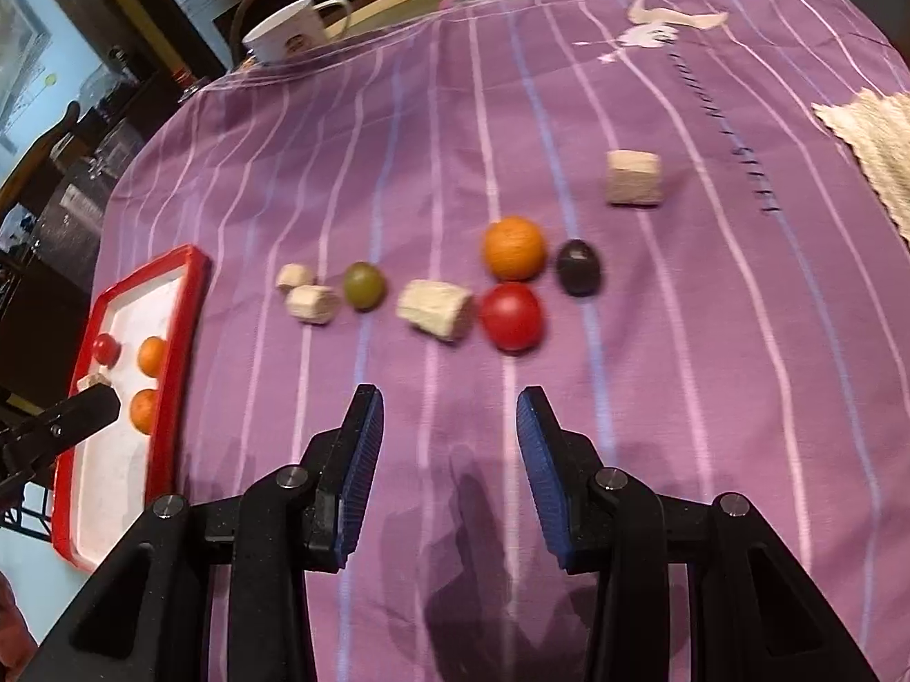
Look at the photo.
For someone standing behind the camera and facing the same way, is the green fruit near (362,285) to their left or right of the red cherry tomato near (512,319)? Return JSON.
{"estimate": "left"}
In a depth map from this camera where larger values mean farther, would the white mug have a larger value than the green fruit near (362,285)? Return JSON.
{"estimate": "yes"}
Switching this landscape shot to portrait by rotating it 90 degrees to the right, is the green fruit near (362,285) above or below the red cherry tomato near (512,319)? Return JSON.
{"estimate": "above"}
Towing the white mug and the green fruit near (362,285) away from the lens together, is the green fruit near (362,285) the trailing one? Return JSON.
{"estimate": "yes"}
